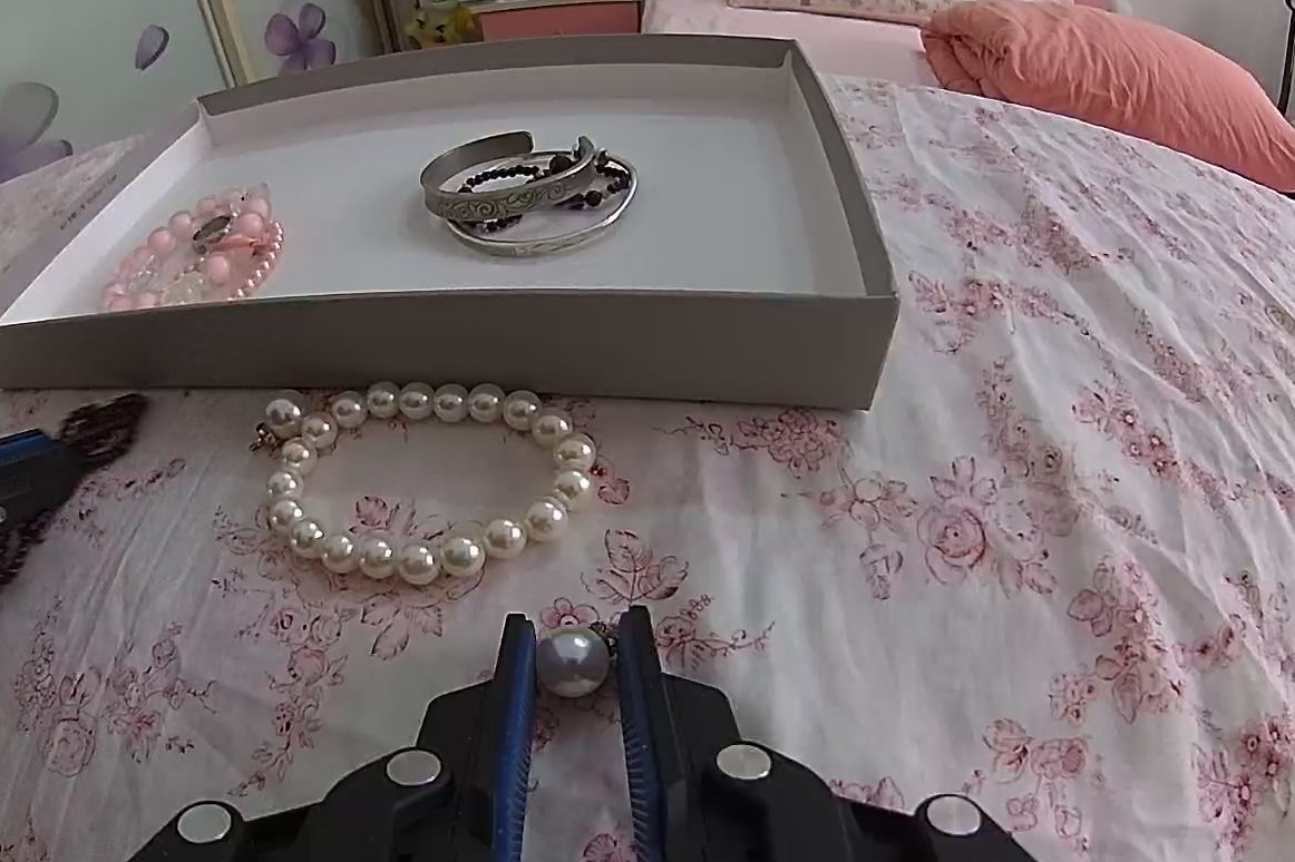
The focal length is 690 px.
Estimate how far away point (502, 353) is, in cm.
16.0
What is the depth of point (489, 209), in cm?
21.7
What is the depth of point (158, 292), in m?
0.208
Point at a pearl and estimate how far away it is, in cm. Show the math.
Position in the image: (568, 655)
Opposite edges: (572, 626), (572, 697)
Span in the image = 697 - 626 = 71 px
Real span: about 1.3 cm
Distance = focal length * real span / span in the image = 690 * 1.3 / 71 = 12.6 cm
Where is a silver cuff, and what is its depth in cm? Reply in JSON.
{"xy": [464, 208], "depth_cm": 21.7}
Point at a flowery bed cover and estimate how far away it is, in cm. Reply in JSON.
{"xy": [1126, 570], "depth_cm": 12.1}
